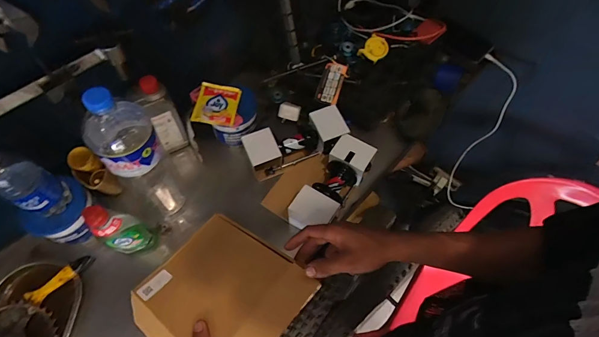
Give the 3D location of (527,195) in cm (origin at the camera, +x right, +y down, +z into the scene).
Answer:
(53.4, 6.4, 79.2)

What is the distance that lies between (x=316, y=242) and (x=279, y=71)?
45.6cm

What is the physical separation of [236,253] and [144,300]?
146 millimetres

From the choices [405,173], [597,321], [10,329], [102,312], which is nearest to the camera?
[597,321]

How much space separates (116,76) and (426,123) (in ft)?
1.977

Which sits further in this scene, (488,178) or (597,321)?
(488,178)

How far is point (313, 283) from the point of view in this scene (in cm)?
47.4

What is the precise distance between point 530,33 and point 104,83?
33.34 inches

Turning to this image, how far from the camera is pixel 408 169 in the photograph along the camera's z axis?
130.3 cm

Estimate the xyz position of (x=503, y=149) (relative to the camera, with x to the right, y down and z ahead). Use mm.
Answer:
(555, -53, 919)

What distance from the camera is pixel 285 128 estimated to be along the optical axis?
2.467ft

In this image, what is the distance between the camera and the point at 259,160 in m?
0.631

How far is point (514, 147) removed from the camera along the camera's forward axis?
906 mm

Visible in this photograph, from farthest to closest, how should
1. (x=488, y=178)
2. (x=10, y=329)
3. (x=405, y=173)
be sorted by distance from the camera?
(x=405, y=173) > (x=488, y=178) > (x=10, y=329)

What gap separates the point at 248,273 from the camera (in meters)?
0.507

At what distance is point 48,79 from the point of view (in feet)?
1.554

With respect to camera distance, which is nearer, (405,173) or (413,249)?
(413,249)

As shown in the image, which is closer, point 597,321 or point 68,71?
point 597,321

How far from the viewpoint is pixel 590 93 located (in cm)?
76.0

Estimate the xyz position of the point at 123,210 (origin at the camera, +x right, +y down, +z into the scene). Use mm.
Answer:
(-353, 84, 667)

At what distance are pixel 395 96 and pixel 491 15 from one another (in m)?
0.321

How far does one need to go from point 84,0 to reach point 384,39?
572mm

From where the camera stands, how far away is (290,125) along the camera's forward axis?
2.454 ft
